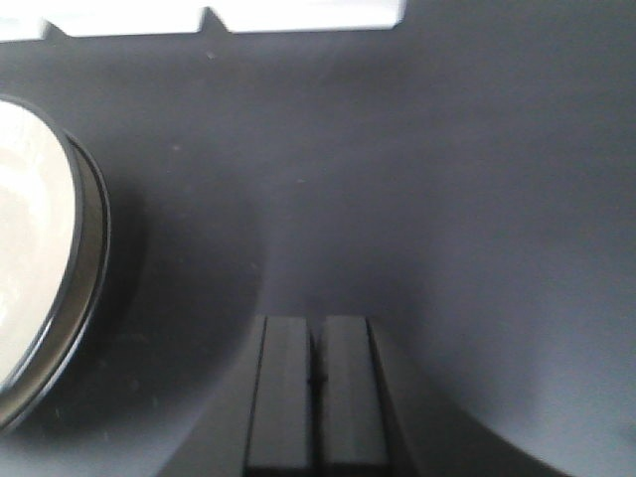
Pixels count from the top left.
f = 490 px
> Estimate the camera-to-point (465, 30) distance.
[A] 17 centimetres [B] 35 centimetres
B
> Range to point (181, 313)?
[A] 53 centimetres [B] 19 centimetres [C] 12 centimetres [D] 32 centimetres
D
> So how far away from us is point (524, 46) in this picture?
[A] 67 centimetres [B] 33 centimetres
B
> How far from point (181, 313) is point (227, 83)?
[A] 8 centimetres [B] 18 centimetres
B
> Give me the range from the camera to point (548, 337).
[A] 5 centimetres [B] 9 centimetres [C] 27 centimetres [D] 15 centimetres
C
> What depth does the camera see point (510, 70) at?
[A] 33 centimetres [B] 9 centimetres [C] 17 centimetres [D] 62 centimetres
A
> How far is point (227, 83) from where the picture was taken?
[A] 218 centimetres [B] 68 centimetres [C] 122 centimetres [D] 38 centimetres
D
